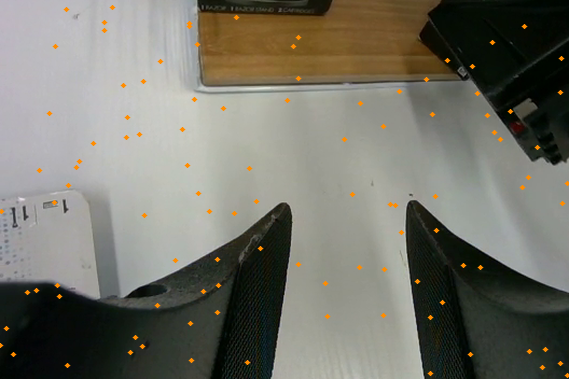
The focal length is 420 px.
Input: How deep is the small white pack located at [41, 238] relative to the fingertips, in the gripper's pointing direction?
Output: 1.9 cm
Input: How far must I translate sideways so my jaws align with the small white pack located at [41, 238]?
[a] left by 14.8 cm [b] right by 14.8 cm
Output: a
